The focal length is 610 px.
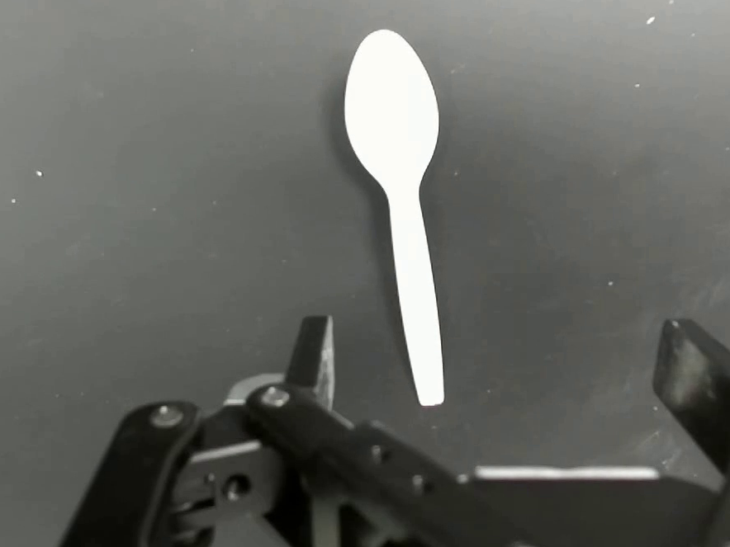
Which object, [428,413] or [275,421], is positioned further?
[428,413]

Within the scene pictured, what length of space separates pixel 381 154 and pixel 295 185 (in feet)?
0.12

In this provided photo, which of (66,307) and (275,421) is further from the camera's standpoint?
(66,307)

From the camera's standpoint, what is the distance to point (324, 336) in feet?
0.47

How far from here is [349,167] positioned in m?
0.23

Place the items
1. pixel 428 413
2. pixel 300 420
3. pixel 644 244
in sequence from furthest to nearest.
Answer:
pixel 428 413, pixel 644 244, pixel 300 420

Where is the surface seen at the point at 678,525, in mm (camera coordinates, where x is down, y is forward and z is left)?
(36, 84, -44)

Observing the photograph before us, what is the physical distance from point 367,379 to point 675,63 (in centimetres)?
16.8

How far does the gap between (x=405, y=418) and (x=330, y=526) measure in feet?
0.54

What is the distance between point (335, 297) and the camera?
0.24m

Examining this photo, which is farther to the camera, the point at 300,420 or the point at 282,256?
the point at 282,256

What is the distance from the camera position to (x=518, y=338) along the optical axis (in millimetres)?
248

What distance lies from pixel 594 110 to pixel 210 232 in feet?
0.50

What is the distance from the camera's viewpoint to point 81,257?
24.1 centimetres

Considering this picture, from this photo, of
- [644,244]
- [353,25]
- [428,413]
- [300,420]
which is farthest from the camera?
[428,413]

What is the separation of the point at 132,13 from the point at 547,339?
0.20 metres

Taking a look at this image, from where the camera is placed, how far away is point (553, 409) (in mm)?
257

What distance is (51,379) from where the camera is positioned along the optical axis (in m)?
0.26

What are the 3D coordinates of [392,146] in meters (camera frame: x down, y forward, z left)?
(-0.046, 0.217, -0.010)

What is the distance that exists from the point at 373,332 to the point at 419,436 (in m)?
0.05

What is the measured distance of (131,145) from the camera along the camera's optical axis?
22.8 cm

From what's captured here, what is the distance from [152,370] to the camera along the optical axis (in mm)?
255

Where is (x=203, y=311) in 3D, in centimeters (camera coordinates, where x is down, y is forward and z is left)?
(1.5, 24.6, 6.5)
